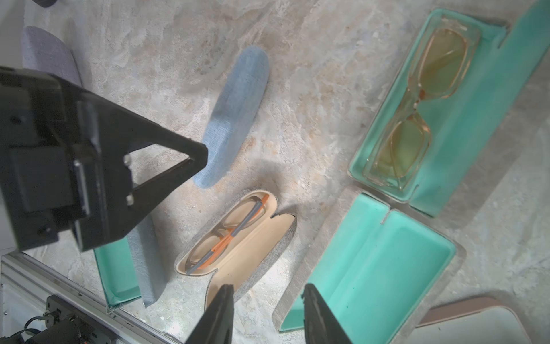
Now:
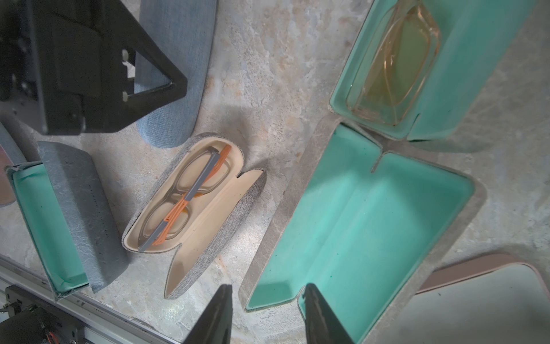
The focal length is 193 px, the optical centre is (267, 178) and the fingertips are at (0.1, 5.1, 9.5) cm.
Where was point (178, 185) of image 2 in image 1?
[224, 222]
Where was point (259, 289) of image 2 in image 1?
[291, 314]
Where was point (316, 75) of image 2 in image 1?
[337, 145]
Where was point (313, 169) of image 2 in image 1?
[338, 225]
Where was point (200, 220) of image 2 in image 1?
[237, 250]
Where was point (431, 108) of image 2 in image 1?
[426, 183]
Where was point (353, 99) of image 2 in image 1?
[368, 170]
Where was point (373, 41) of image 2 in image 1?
[382, 129]
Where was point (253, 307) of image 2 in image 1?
[284, 329]
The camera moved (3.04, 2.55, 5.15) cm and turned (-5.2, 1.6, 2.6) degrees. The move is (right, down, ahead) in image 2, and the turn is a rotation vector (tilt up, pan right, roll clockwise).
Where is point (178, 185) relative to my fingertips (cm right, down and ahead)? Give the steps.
In image 1: (224, 222)
Lens distortion: small
Corrected for the turn = (224, 222) rotated by (5.2, -1.6, -2.6) degrees = (221, 206)
Parallax in x = 221 - 178 = 43 px
Pixels from centre = 221 - 267 = -46 px
Depth = (focal length × move right - pixels from centre × move ahead) / parallax = (193 × 3.04 - (-46) × 5.15) / 43 = (586.72 - (-236.9)) / 43 = 823.62 / 43 = 19.2 cm
Right of the camera = (x - centre x) × depth / focal length = (178 - 267) × 19.2 / 193 = -8.9 cm
Down from the camera = (y - centre y) × depth / focal length = (185 - 178) × 19.2 / 193 = 0.7 cm
Offset = (right, down, depth) - fingertips = (-8.9, 0.7, 19.2) - (0.1, 5.1, 9.5) = (-9.0, -4.4, 9.7) cm
Between the fingers? no
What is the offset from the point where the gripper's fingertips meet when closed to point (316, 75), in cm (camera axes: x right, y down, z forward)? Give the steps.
In image 1: (337, 145)
Lens distortion: small, but non-square pixels can throw off triangulation
Depth ≈ 17.3 cm
Right of the camera ≈ 4.3 cm
Down from the camera ≈ -8.7 cm
Offset = (right, down, depth) - fingertips = (4.3, -8.7, 17.3) - (0.1, 5.1, 9.5) = (4.2, -13.8, 7.8) cm
Between the fingers? no
